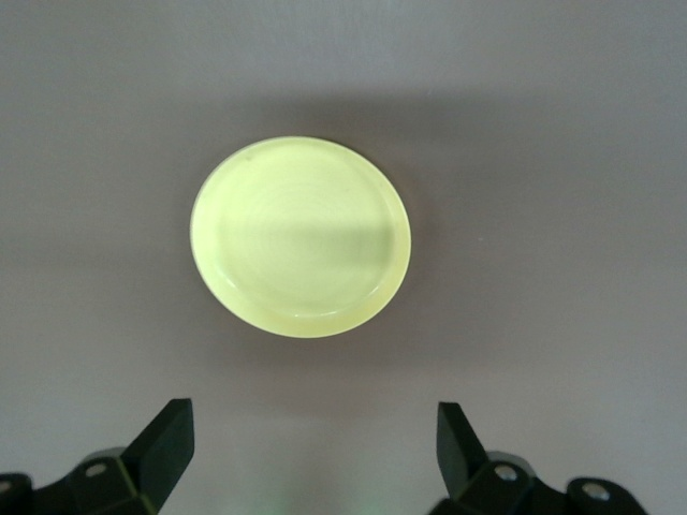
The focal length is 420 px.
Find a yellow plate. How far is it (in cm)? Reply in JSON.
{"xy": [302, 230], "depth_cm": 36.0}
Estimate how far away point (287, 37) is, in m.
0.299
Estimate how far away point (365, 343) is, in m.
0.419
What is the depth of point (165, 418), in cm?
13.2
